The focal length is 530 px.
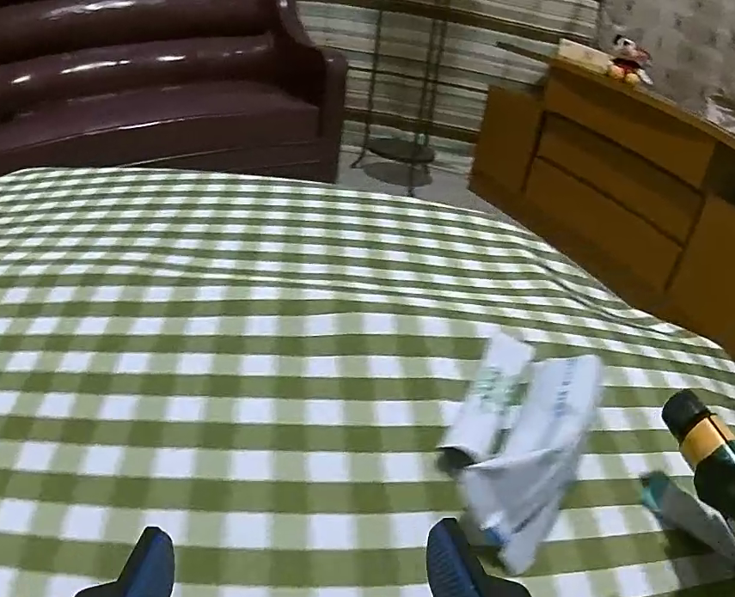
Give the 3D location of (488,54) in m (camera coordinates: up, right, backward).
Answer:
(1.094, 0.552, -2.127)

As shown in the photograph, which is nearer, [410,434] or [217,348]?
[410,434]

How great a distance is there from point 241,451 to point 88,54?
2117 millimetres

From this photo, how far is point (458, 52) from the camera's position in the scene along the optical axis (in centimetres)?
211.9

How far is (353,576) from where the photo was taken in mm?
154

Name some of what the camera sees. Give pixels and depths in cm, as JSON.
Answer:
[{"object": "wooden cabinet", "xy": [636, 207], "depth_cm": 154.9}, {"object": "green checked cloth", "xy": [34, 387], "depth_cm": 20.0}, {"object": "brown sofa", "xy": [77, 78], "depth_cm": 165.0}]

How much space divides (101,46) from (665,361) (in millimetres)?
2189

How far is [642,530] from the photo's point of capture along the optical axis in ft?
0.60

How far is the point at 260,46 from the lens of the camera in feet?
6.67

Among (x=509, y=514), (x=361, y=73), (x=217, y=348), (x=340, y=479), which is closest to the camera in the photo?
(x=509, y=514)

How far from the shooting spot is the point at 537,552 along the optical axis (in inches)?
6.72

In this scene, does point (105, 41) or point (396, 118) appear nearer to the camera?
point (105, 41)

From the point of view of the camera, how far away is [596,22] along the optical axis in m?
2.05

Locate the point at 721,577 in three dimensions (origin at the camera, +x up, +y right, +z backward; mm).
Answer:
(-107, 160, -168)

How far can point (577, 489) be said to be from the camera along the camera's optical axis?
19.9cm

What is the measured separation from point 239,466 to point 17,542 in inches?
3.48

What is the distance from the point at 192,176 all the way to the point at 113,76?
1.66 meters

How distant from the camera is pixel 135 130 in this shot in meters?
1.50
